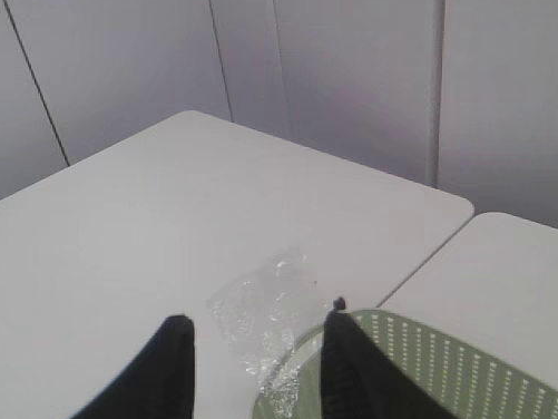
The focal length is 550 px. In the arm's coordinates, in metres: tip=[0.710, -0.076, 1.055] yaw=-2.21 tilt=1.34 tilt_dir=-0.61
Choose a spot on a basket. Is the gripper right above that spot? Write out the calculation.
Basket: pixel (469, 388)
Where the gripper would land: below the image
Gap right in the image ≈ 0.122 m
Gap up in the image ≈ 0.179 m
Image right, in the arm's axes = (cos(yaw), sin(yaw)) = (cos(-2.21), sin(-2.21)) = (-0.597, -0.803)
Image up, in the arm's axes = (-sin(yaw), cos(yaw)) = (0.803, -0.597)
Move = gap right × image right + gap up × image up = 0.122 × (-0.597, -0.803) + 0.179 × (0.803, -0.597) = (0.071, -0.205) m
Goal = tip + move = (0.710, -0.076) + (0.071, -0.205) = (0.781, -0.281) m
Distance to move = √(0.071² + (-0.205)²) = 0.217 m
Lined up (within 0.02 m)? 0.217 ≥ 0.02, so no
